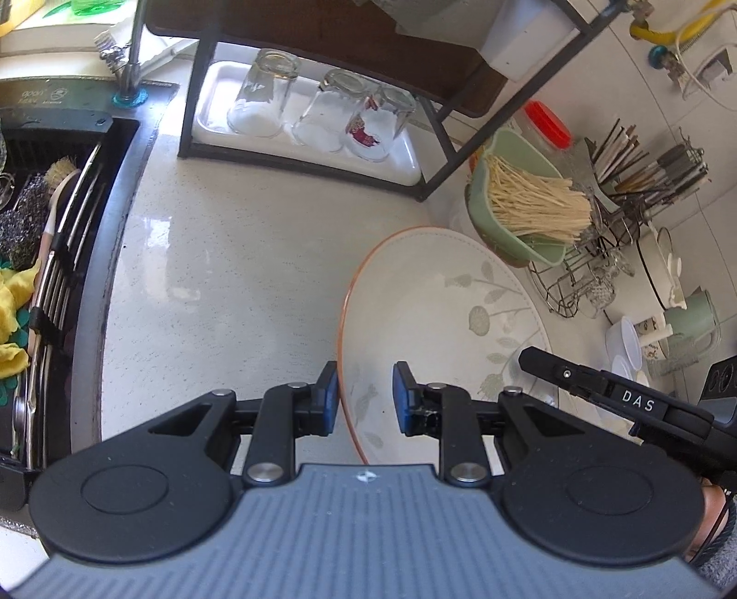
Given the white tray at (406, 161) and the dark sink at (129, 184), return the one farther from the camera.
The white tray.

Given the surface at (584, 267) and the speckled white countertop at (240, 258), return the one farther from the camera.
The surface at (584, 267).

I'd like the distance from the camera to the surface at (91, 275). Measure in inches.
7.8 inches.

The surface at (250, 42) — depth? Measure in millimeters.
259 millimeters.

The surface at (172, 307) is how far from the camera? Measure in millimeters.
226 millimeters.

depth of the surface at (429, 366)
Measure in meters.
0.209 meters.

